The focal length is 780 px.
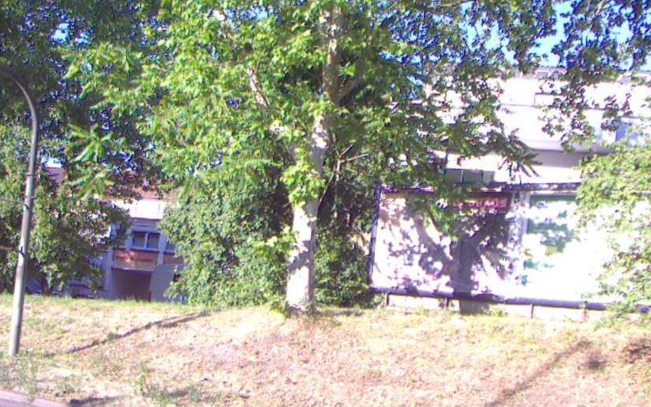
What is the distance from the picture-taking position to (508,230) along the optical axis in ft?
66.6

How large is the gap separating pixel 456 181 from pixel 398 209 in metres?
2.25

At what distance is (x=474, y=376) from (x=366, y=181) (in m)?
9.91

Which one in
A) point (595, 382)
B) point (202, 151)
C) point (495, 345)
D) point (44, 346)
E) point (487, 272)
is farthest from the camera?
point (487, 272)

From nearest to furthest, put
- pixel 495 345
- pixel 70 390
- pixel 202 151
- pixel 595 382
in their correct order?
1. pixel 70 390
2. pixel 595 382
3. pixel 495 345
4. pixel 202 151

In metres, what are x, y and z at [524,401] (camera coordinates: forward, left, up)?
(12.34, -3.12, -2.99)

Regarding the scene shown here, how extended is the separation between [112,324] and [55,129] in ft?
48.3

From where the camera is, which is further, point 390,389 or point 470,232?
point 470,232

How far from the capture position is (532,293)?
19.8 m

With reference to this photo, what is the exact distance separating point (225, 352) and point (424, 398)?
408 centimetres

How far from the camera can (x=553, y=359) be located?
13.7 m

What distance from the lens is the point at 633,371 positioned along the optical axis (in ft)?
42.7

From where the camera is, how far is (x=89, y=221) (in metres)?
28.9

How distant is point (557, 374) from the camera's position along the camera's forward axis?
1318cm

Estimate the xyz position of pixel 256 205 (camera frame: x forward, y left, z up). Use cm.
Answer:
(2125, 186, -5)

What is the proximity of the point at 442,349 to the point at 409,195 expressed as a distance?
7641 mm

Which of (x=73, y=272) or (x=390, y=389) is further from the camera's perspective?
(x=73, y=272)

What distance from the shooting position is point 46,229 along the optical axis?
83.5 ft

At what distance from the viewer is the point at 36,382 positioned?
11.8 meters

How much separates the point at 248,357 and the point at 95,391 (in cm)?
330

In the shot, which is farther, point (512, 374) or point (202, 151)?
point (202, 151)

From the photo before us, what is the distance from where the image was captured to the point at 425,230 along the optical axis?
21.3m

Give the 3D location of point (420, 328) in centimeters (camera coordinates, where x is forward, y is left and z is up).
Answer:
(1569, -189, -242)
